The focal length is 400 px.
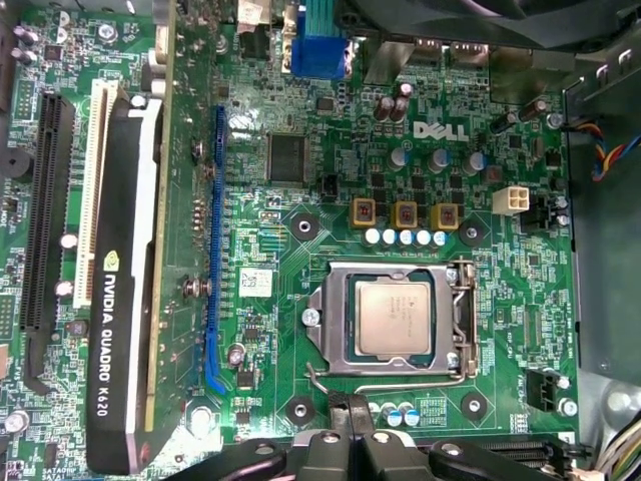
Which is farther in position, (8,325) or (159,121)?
(8,325)

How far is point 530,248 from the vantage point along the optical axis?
182 millimetres

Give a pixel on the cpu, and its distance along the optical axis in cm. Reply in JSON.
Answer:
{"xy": [393, 317], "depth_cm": 16.4}

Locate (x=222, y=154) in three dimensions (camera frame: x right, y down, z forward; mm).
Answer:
(-39, -36, 159)

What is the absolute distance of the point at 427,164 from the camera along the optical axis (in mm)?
179

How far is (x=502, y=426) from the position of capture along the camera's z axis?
0.563 feet

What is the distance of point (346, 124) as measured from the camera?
6.93 inches

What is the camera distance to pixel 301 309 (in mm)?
166

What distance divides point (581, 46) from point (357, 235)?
103mm

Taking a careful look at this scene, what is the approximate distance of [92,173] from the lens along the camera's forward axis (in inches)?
5.66

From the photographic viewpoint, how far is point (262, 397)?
15.9cm

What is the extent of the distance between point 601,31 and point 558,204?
0.07 meters

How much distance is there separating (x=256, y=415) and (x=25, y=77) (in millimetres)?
166

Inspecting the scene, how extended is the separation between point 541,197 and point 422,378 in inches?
3.74

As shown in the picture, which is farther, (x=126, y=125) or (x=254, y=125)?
(x=254, y=125)

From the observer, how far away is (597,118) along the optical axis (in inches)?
7.14

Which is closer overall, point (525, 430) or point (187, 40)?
point (187, 40)

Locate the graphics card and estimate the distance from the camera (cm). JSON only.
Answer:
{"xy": [113, 332], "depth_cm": 8.9}

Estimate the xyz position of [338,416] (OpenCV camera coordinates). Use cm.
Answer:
(0.6, 6.1, 14.1)
